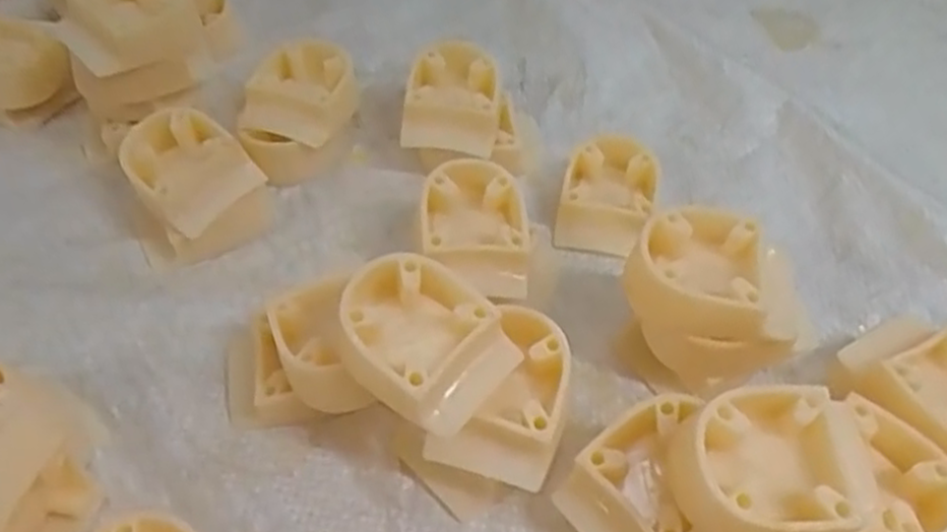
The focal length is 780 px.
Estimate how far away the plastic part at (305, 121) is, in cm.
39.7
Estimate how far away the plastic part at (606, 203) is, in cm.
37.3
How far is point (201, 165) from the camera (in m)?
0.339
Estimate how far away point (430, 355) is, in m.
0.256
